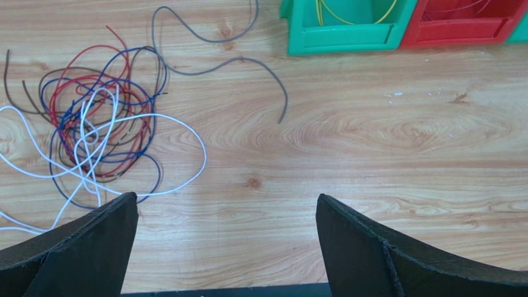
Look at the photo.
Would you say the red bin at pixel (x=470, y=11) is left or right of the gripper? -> right
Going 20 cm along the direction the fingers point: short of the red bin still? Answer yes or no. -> Yes.
